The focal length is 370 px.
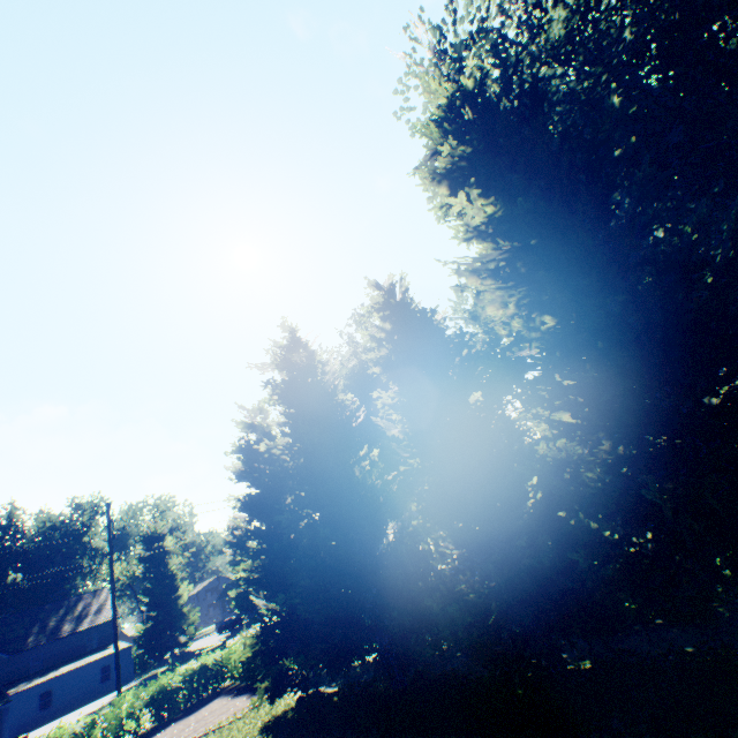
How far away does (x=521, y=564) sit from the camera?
26.5ft

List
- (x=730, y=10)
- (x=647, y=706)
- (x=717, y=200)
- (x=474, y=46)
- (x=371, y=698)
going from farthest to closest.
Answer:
1. (x=474, y=46)
2. (x=717, y=200)
3. (x=730, y=10)
4. (x=371, y=698)
5. (x=647, y=706)

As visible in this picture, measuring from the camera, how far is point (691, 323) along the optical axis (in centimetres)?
660

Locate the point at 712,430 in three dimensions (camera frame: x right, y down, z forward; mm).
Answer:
(6511, 1171, 7004)

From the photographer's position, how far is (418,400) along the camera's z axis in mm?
10469

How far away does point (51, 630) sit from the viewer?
142 feet

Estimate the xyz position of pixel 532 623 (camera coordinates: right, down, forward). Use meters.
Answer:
(4.00, 6.23, 9.04)

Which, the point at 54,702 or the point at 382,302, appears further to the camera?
the point at 54,702

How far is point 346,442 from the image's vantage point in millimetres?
14594

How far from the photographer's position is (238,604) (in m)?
58.2

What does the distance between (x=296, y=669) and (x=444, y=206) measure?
15.8 m

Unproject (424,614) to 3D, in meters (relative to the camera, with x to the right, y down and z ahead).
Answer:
(1.83, 8.03, 12.09)

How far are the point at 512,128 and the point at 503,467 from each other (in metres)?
8.58

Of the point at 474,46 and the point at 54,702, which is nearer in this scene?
the point at 474,46

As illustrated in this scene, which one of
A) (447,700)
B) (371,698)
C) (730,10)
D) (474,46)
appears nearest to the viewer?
(447,700)

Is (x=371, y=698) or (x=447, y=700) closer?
(x=447, y=700)

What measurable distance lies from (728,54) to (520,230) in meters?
16.0

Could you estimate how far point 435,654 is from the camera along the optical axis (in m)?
13.5

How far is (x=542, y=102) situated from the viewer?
9852 mm

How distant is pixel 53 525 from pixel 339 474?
6992 centimetres

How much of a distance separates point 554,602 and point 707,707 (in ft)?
8.34

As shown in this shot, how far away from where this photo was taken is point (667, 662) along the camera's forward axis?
7.90m

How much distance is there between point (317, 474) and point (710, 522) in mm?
10709
